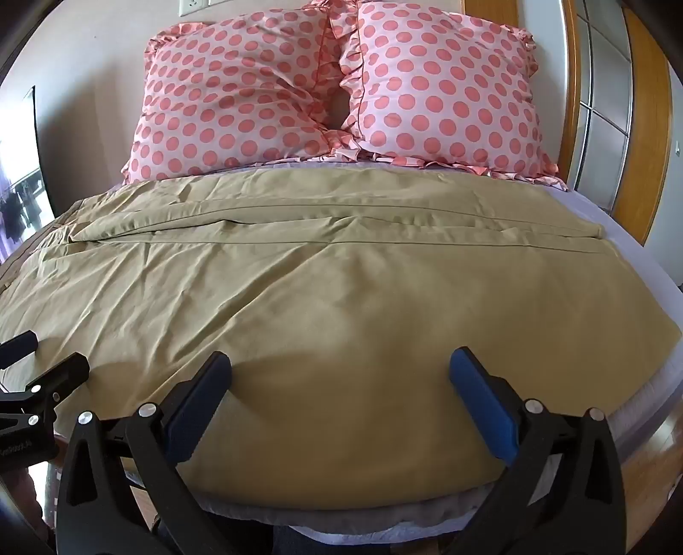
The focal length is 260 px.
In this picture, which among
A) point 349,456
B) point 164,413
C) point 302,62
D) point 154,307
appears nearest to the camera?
point 164,413

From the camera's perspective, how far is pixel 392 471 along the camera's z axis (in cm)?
7.6

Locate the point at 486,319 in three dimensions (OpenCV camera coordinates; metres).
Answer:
(0.081, 0.023, 0.131)

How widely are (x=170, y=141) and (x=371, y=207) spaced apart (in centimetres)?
40.3

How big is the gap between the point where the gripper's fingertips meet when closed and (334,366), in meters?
0.018

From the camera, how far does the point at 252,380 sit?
10.6 centimetres

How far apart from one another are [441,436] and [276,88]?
0.541 meters

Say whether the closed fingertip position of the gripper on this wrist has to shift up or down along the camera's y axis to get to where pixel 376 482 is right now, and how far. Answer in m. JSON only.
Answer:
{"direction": "down", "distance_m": 0.037}

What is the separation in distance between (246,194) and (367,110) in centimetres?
26.0

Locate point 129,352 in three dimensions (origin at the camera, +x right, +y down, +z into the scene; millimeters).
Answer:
(-123, 43, 112)

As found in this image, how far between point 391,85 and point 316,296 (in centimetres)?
38.6

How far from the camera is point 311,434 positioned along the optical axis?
0.088m

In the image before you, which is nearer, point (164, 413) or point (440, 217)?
point (164, 413)

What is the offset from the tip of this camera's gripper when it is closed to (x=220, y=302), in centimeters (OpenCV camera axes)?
(-7.3, -2.2, 1.6)

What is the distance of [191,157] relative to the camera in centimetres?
36.5

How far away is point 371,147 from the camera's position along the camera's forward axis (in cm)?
38.5

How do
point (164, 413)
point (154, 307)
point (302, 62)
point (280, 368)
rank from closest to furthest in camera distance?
point (164, 413)
point (280, 368)
point (154, 307)
point (302, 62)

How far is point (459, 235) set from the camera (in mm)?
198

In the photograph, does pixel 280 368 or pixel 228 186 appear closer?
pixel 280 368

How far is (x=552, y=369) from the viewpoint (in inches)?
3.97

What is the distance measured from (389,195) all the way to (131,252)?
258mm

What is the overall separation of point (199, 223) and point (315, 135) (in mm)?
282

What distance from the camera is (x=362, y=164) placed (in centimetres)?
38.4

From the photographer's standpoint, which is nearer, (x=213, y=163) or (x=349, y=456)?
(x=349, y=456)

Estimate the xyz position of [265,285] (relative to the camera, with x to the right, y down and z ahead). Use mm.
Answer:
(-46, 4, 156)

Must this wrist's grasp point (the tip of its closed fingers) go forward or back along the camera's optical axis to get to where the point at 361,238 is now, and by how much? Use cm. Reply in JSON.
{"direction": "forward", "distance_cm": 6.3}

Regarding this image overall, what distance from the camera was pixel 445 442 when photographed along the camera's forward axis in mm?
83
